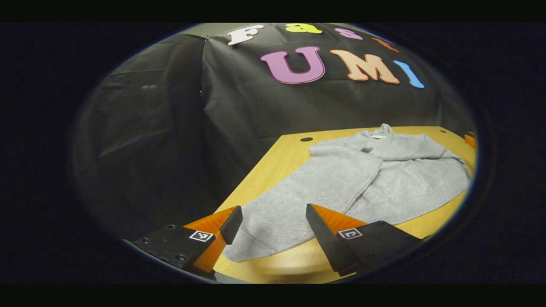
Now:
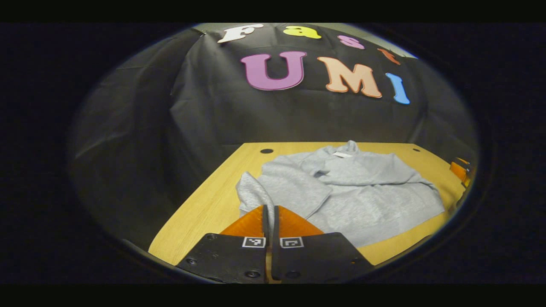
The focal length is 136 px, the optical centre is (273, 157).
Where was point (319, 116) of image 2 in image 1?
[347, 104]
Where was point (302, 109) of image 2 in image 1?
[331, 98]
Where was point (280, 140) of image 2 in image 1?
[316, 130]
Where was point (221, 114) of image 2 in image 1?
[256, 110]
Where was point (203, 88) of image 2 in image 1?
[233, 87]
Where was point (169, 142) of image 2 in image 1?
[206, 141]
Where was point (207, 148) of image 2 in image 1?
[246, 144]
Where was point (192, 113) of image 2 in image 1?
[226, 112]
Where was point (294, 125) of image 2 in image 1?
[327, 114]
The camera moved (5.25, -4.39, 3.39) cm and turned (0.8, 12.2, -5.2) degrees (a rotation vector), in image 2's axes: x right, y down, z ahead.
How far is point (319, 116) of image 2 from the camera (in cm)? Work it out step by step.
Same point in image 1: (347, 104)
Lens distortion: too large to triangulate
Depth by eye ~ 62.1 cm
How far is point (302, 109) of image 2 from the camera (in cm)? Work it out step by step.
Same point in image 1: (331, 98)
Lens distortion: too large to triangulate
Depth by eye ~ 61.0 cm
